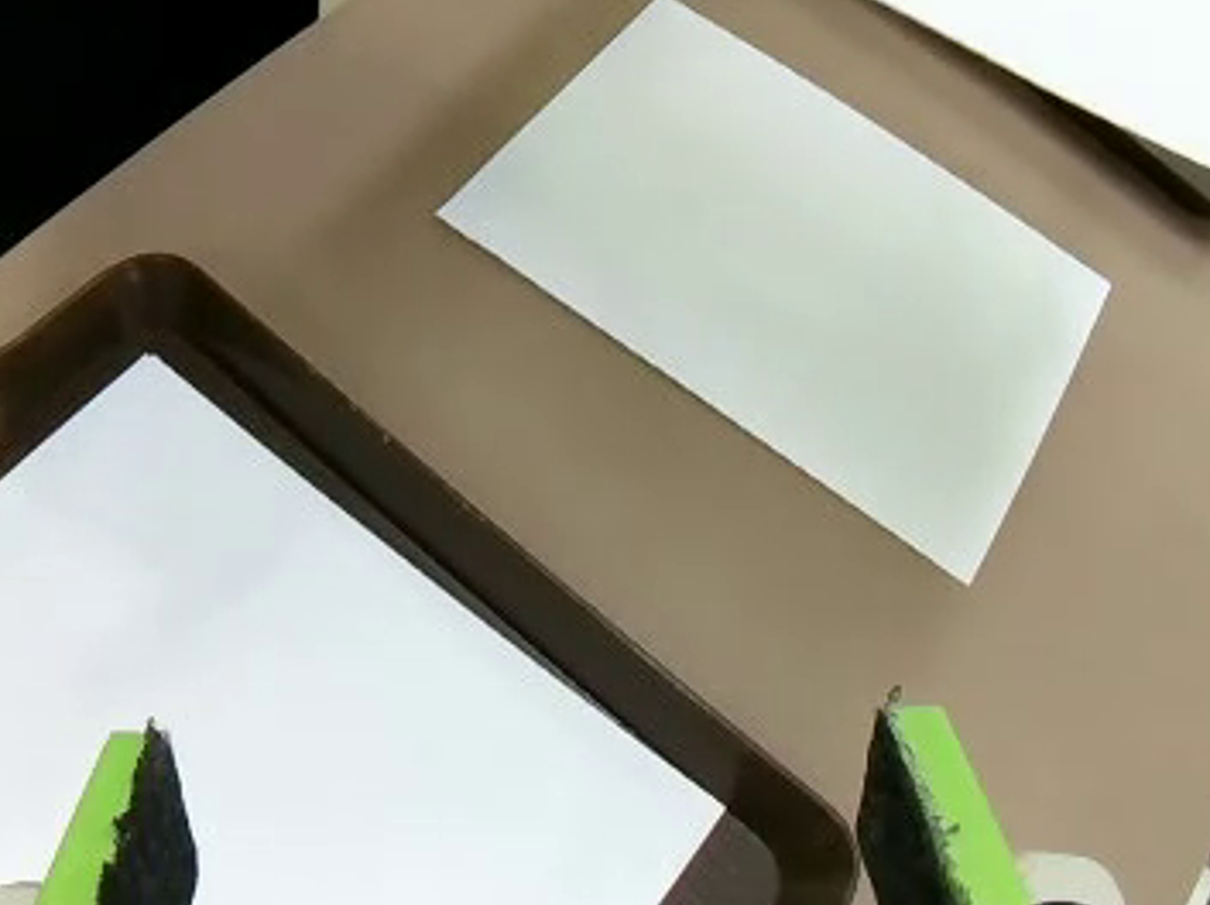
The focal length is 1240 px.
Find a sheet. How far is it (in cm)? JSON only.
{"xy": [831, 289], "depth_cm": 58.1}
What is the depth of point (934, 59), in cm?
67.6
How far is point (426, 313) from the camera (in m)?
0.54
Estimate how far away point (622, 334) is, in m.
0.55
